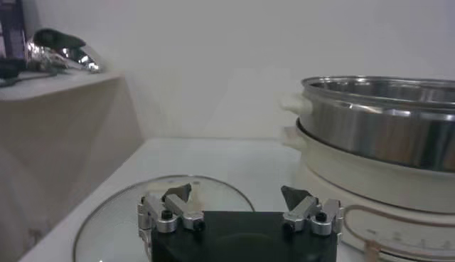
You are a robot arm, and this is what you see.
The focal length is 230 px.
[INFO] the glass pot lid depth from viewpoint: 0.37 m
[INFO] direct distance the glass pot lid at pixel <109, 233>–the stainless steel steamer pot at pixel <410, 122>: 0.44 m
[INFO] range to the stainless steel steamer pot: 0.24 m
